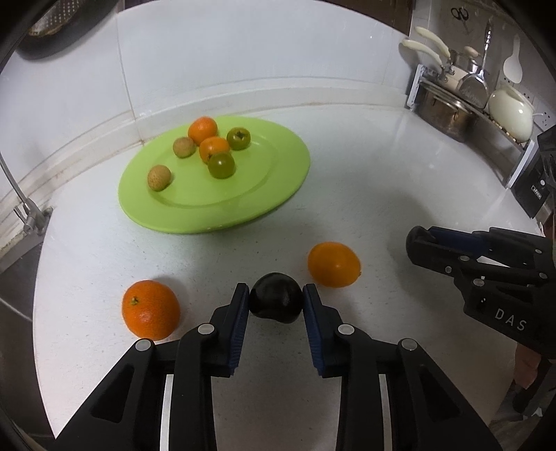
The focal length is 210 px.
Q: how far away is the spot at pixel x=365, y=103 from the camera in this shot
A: 43.0 cm
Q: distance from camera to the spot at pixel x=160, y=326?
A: 10.5 cm
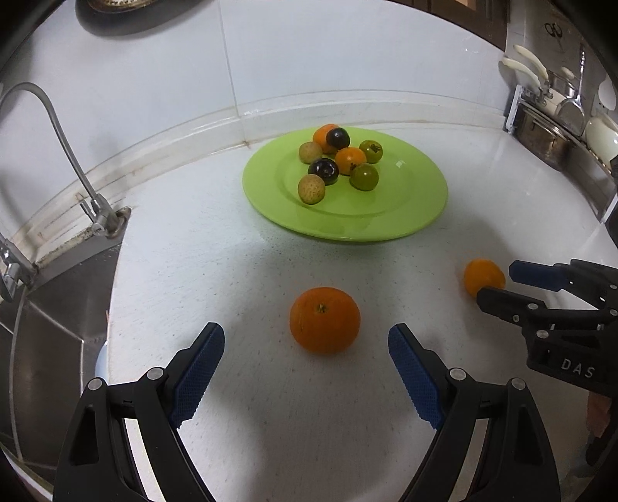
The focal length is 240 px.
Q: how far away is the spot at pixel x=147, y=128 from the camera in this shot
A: 24.9 cm
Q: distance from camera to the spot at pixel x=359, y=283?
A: 17.0 cm
